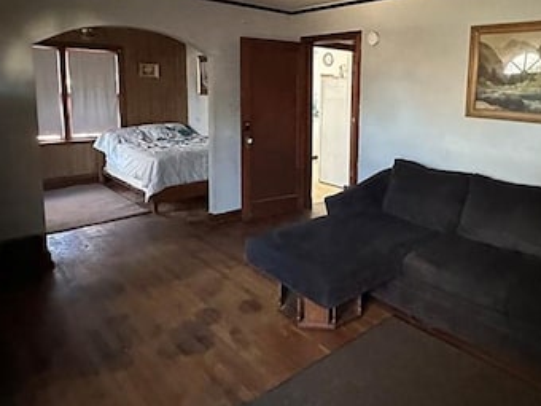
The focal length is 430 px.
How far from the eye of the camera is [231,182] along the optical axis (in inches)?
190

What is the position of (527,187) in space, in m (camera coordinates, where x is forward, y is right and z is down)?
(2.83, 1.80, -0.11)

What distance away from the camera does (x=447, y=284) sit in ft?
8.27

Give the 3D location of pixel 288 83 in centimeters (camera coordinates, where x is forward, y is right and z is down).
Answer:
(476, 22, -136)

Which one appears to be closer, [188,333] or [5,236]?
[188,333]

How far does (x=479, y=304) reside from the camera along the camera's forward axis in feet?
7.85

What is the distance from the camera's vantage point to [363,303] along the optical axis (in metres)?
3.01

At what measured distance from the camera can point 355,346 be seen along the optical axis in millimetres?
2588

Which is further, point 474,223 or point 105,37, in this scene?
point 105,37

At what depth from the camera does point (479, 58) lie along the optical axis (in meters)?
3.05

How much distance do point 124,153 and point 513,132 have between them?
443cm

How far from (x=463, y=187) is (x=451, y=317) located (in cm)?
104

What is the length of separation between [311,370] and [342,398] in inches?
10.2

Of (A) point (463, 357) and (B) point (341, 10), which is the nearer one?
(A) point (463, 357)

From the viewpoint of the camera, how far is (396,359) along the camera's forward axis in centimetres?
245

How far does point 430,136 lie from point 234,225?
2.23 metres

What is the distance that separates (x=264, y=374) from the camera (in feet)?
7.91

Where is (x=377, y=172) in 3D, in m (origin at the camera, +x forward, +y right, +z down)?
(3.98, 1.02, -0.29)

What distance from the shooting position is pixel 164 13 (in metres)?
3.93

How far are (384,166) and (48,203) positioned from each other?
13.5ft

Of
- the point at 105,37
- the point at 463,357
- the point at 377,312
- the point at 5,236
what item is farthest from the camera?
the point at 105,37

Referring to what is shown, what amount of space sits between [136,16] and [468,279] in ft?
11.1

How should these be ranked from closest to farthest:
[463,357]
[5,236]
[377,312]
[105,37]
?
[463,357], [377,312], [5,236], [105,37]
